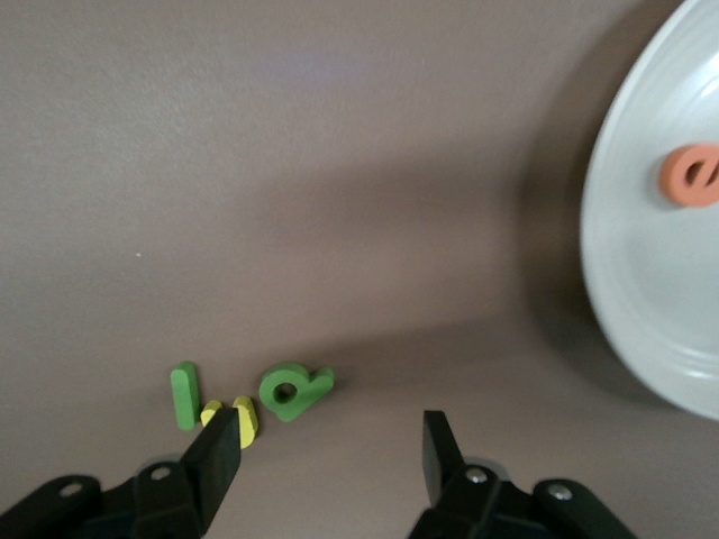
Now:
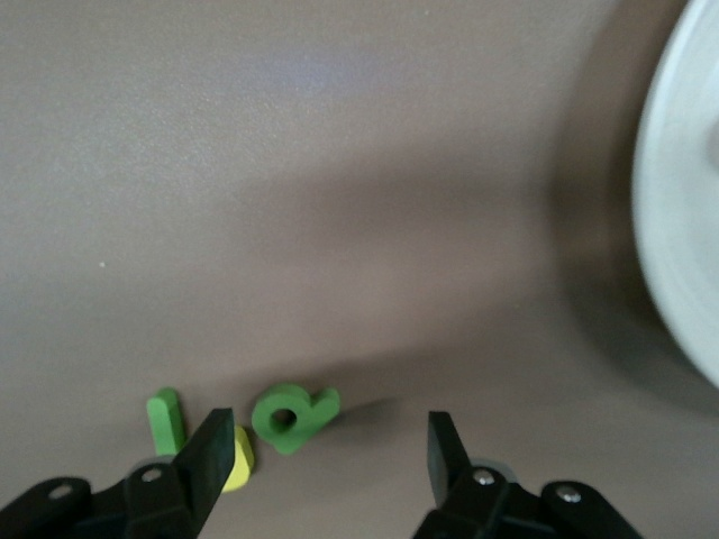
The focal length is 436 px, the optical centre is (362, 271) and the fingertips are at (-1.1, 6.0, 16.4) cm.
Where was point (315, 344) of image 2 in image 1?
[315, 327]
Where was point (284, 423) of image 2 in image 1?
[286, 394]
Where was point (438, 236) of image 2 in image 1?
[424, 235]
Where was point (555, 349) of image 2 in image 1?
[514, 337]
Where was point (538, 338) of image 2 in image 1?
[500, 326]
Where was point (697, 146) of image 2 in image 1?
[640, 165]
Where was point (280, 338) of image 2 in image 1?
[286, 322]
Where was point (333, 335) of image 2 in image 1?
[331, 321]
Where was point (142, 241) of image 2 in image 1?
[173, 236]
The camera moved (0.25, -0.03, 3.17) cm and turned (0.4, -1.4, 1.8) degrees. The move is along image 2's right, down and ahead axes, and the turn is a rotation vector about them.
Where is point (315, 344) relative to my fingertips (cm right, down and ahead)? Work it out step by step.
Same point in image 1: (315, 327)
Lens distortion: small
With the camera's turn undone = (315, 327) rotated by (-0.4, 1.4, -1.8) degrees = (328, 331)
Shift in x = 328 - 315 = 13 px
Pixels from centre = 328 - 362 = -34 px
Depth = (focal length * move right - pixels from centre * move ahead) / shift = (436 * 0.25 - (-34) * 3.17) / 13 = (109 - (-107.78)) / 13 = 216.78 / 13 = 16.7 cm
Right of the camera = (x - centre x) * depth / focal length = (315 - 362) * 16.7 / 436 = -1.8 cm
Down from the camera = (y - centre y) * depth / focal length = (344 - 271) * 16.7 / 436 = 2.8 cm
From the fingertips = (right, down, depth) - fingertips = (-1.8, 2.8, 16.7) - (-1.1, 6.0, 16.4) = (-0.7, -3.2, 0.3) cm
Between the fingers? no
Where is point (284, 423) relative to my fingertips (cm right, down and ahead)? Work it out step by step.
Same point in image 1: (286, 394)
Lens distortion: small
With the camera's turn undone = (286, 394) rotated by (-0.4, 1.4, -1.8) degrees = (301, 399)
Shift in y = 399 - 423 = -24 px
Pixels from centre = 399 - 271 = 128 px
Depth = (focal length * move down - pixels from centre * move ahead) / shift = (436 * (-0.03) - 128 * 3.17) / (-24) = (-13.08 - 405.76) / (-24) = -418.84 / (-24) = 17.5 cm
Right of the camera = (x - centre x) * depth / focal length = (284 - 362) * 17.5 / 436 = -3.1 cm
Down from the camera = (y - centre y) * depth / focal length = (423 - 271) * 17.5 / 436 = 6.1 cm
From the fingertips = (right, down, depth) - fingertips = (-3.1, 6.1, 17.5) - (-1.1, 6.0, 16.4) = (-2.0, 0.1, 1.1) cm
Between the fingers? maybe
